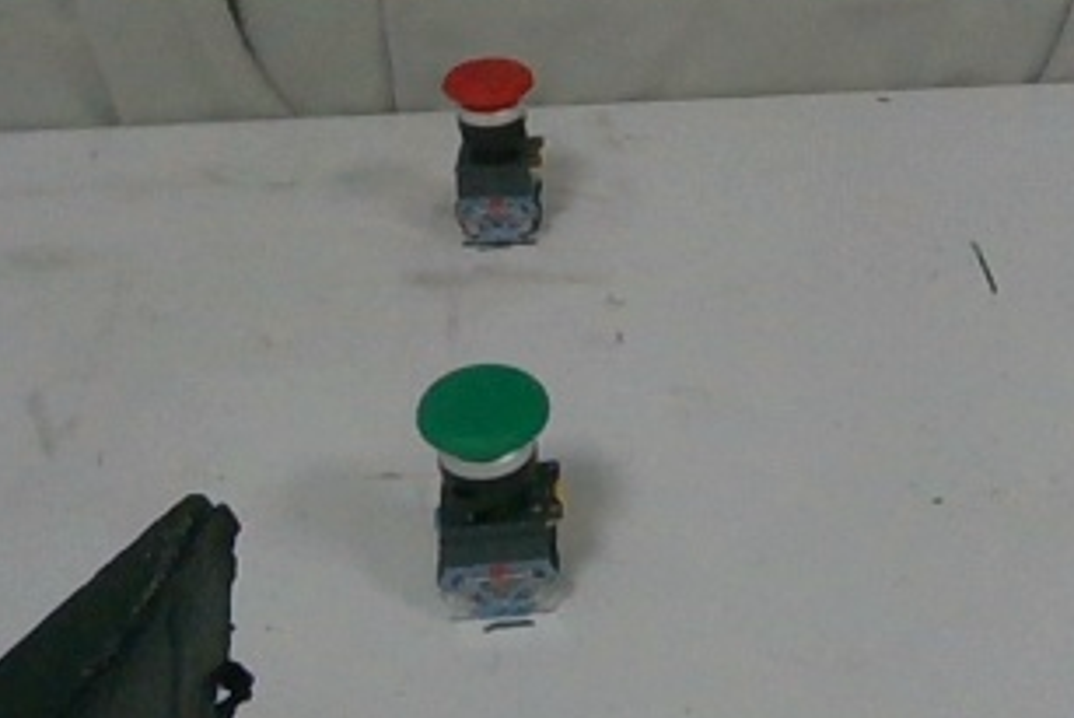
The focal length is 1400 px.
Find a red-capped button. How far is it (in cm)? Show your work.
Pixel: (484, 85)
Endpoints: (446, 84), (533, 84)
Size in pixels = 533 - 446 = 87 px
Actual size: about 3.6 cm
Distance from the camera = focal length * actual size / size in pixels = 1400 * 3.6 / 87 = 57.9 cm
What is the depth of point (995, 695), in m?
0.400
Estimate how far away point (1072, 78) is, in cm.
72.5
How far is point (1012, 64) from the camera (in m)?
0.719
